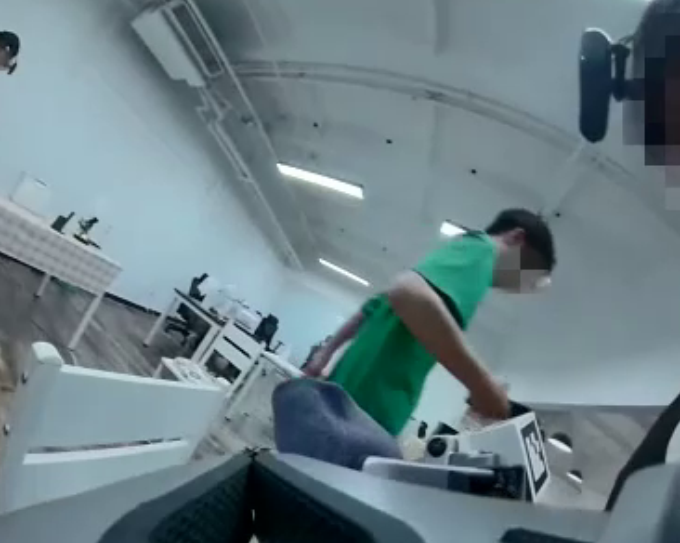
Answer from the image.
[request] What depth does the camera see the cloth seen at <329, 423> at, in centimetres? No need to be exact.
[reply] 17
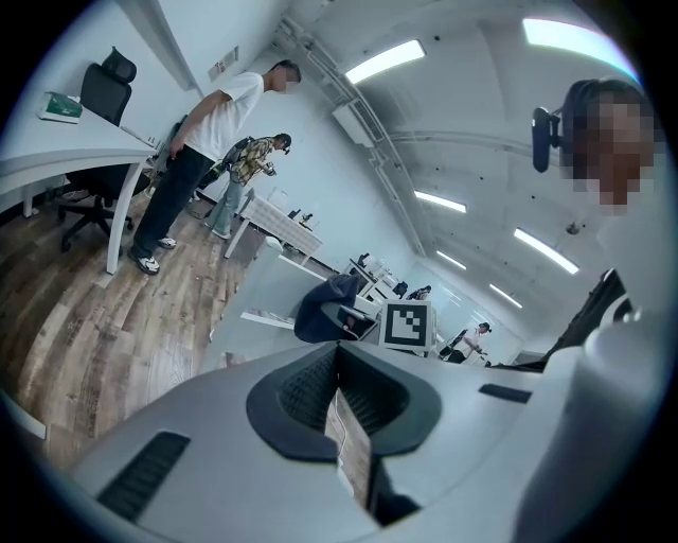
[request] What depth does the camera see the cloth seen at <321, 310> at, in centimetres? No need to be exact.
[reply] 28
